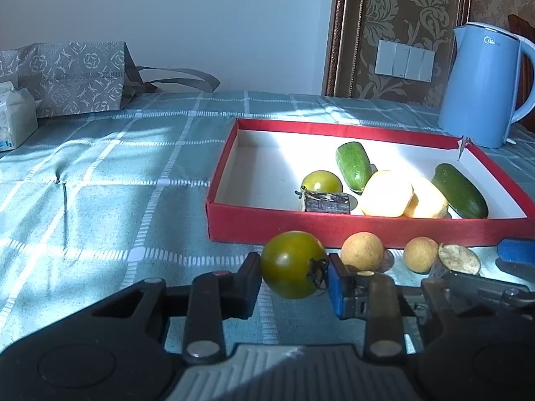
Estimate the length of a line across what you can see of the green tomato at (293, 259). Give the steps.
Physical size: about 3.2 cm
Edges: (293, 231), (293, 299)
Size in pixels = 299 - 231 = 68 px
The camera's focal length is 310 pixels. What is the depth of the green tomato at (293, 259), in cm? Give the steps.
Distance = focal length * physical size / size in pixels = 310 * 3.2 / 68 = 14.6 cm
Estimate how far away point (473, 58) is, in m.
0.476
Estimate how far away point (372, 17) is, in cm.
66.0
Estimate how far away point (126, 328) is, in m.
0.061
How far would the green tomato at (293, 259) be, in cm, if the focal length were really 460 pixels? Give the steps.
Distance = focal length * physical size / size in pixels = 460 * 3.2 / 68 = 21.6 cm
